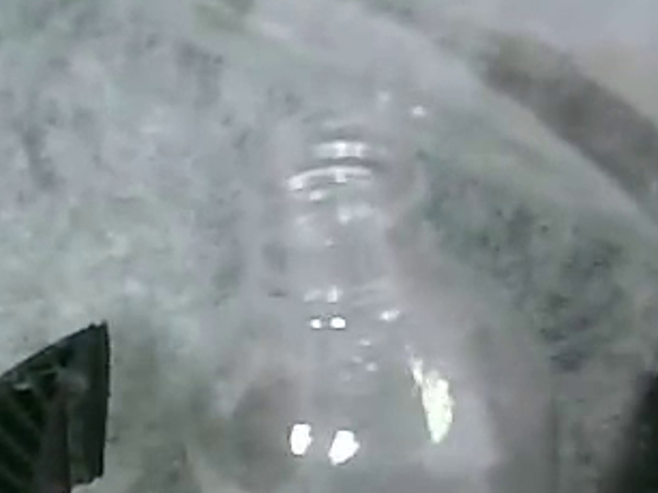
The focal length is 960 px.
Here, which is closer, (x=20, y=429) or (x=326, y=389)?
(x=20, y=429)

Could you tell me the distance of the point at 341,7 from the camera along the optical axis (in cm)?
11.1

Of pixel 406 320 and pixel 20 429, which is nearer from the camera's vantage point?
pixel 20 429

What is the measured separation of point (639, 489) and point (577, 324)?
0.037 metres

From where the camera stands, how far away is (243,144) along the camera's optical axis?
0.119 meters

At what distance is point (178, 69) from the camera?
4.47 inches

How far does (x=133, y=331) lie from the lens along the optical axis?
12.8 centimetres

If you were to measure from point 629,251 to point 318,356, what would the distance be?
0.043 metres

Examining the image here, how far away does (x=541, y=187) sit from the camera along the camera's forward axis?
0.416ft

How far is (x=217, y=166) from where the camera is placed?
0.119 m

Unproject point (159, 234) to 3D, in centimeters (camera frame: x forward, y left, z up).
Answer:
(12.2, 2.2, 0.1)

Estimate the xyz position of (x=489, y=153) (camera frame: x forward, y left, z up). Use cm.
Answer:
(12.3, -2.0, 1.2)

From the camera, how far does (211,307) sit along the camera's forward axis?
0.419 feet

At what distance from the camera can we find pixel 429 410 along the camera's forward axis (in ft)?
0.440

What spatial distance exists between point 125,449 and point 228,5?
64 millimetres

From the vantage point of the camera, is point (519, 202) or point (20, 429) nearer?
point (20, 429)

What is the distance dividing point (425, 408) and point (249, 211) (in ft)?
0.120

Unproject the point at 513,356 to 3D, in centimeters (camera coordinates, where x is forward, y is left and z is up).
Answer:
(13.7, -2.5, -1.5)

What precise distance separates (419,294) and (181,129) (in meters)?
0.039

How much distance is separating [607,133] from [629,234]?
0.016 meters

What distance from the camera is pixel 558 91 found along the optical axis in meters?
0.119
